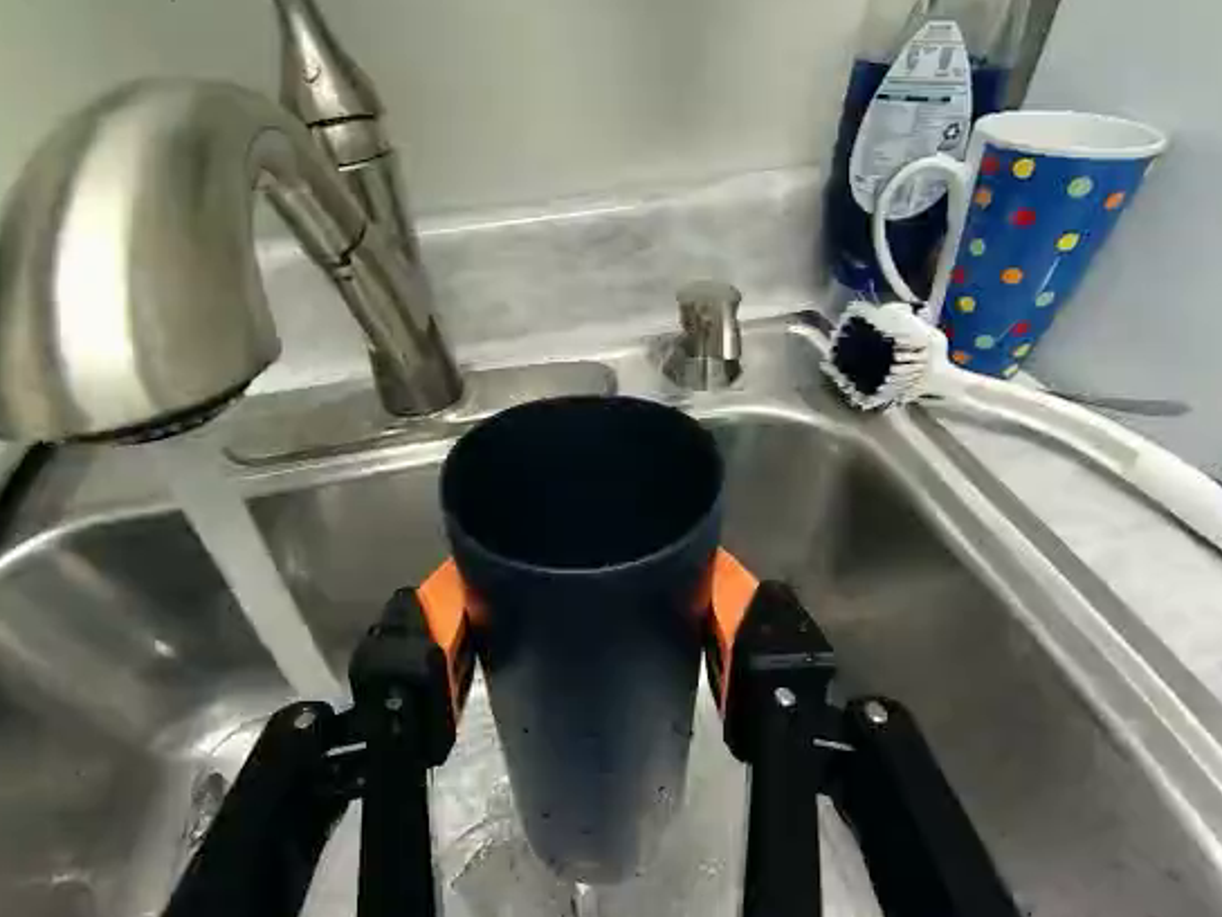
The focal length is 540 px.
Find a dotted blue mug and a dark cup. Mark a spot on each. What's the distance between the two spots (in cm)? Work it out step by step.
Dotted blue mug: pixel (1045, 180), depth ≈ 26.5 cm
Dark cup: pixel (580, 500), depth ≈ 16.0 cm
Gap in the image plane ≈ 27.9 cm
Depth gap = 26.5 - 16.0 = 10.5 cm
Distance = √(gap in the image plane² + depth gap²) = √(27.9² + 10.5²) = 29.8 cm
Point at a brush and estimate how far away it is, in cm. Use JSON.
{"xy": [886, 360], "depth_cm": 31.2}
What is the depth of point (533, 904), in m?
0.290
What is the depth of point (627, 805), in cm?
15.4
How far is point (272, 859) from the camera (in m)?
0.098
